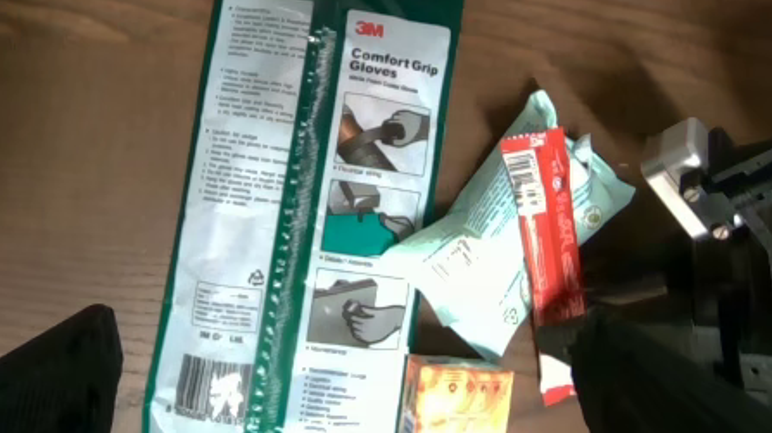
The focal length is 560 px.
Query: On screen, must the red packet move down or up to reach the barcode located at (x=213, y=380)?
Result: down
Query: If the red packet were picked up and set down at the barcode, which way would it have moved across the image: left or right?
Result: left
